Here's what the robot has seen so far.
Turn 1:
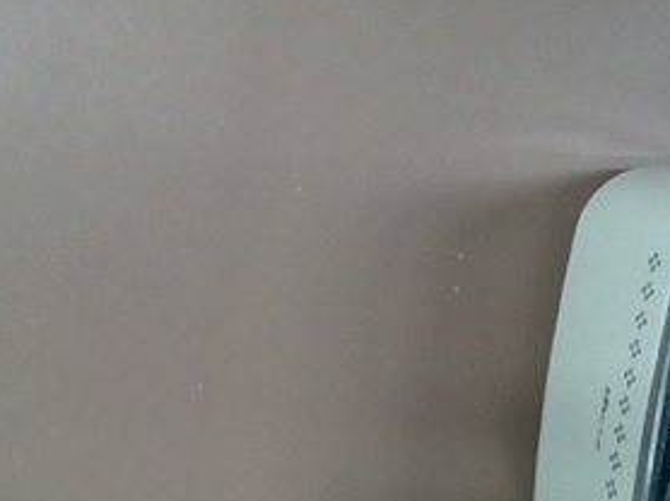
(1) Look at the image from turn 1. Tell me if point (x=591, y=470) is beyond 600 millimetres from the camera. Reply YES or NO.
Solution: NO
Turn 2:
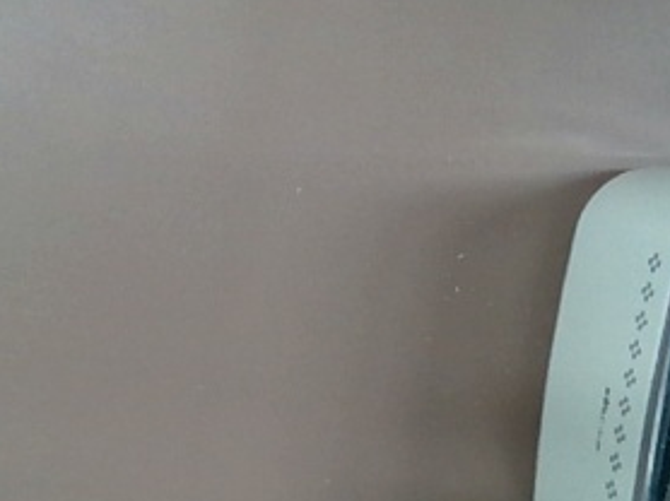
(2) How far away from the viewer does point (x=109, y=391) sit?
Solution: 565 millimetres
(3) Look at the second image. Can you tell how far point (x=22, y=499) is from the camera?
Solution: 568 millimetres
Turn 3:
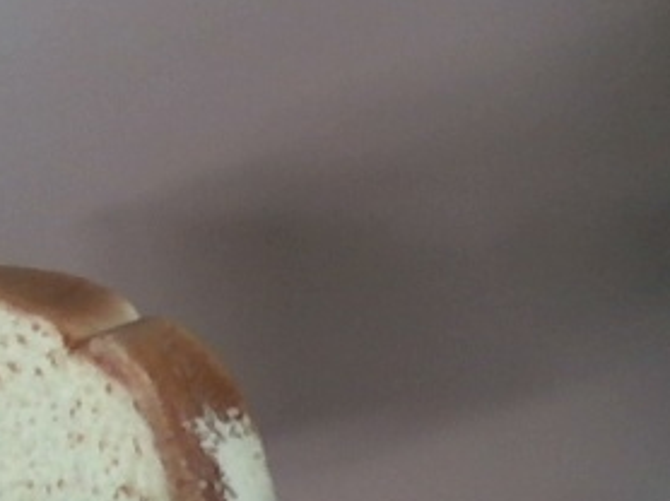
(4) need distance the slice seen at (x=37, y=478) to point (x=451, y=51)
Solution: 270 millimetres
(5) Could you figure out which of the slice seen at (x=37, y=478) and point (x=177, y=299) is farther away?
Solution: point (x=177, y=299)
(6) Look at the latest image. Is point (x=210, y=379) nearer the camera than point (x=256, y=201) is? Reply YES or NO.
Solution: YES
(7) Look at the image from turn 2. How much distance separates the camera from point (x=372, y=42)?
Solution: 553 millimetres
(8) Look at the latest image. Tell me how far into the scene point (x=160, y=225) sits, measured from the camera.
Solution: 389 millimetres
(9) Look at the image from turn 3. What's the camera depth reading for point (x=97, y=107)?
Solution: 376 millimetres
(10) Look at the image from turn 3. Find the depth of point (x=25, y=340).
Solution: 169 millimetres
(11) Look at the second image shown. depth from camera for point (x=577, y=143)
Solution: 563 millimetres
